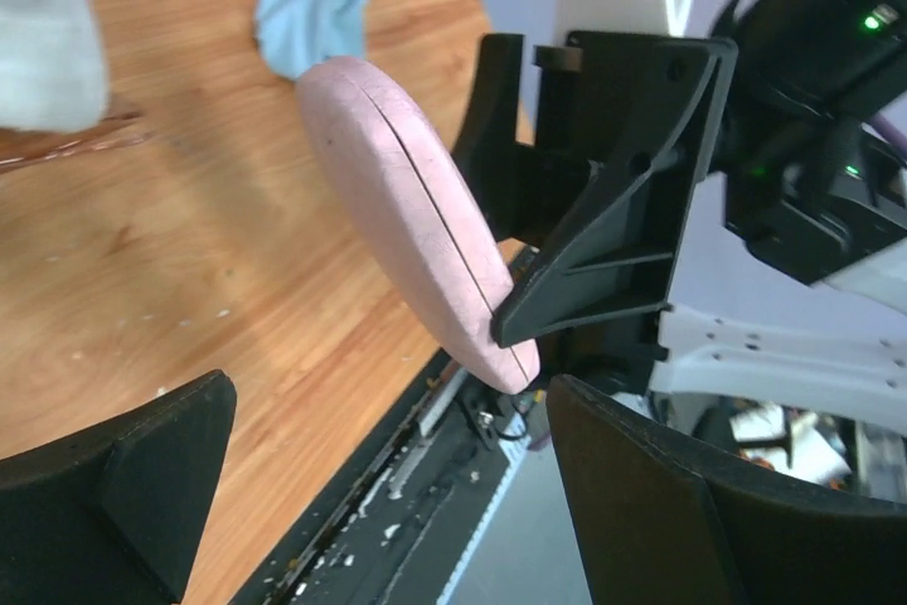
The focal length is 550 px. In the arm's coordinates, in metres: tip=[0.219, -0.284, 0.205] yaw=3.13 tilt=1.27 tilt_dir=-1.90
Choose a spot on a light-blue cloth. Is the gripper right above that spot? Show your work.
Light-blue cloth: at (309, 30)
Going straight down, the gripper lands at: (125, 406)
Gap right in the picture ≈ 0.079 m
Gap up in the picture ≈ 0.272 m
Picture right, in the arm's axes = (cos(yaw), sin(yaw)) = (cos(3.13), sin(3.13)) = (-1.000, 0.012)
Picture up, in the arm's axes = (-sin(yaw), cos(yaw)) = (-0.012, -1.000)
Move = gap right × picture right + gap up × picture up = 0.079 × (-1.000, 0.012) + 0.272 × (-0.012, -1.000) = (-0.082, -0.271) m
New position = tip + move = (0.219, -0.284) + (-0.082, -0.271) = (0.137, -0.555) m
Distance to move = √((-0.082)² + (-0.271)²) = 0.283 m
Lined up (within 0.02 m)? 0.283 ≥ 0.02, so no
